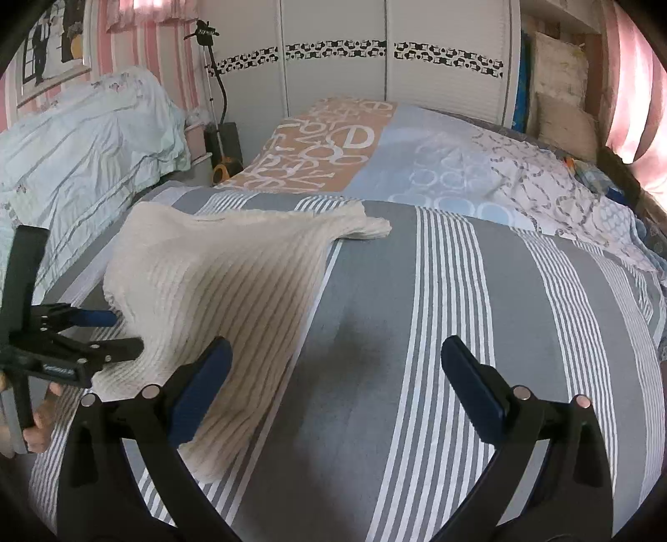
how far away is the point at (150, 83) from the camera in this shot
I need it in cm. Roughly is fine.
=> 105 cm.
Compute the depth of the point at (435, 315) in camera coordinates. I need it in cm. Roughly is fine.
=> 23 cm.
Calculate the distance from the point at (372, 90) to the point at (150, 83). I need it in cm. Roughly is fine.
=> 172 cm.
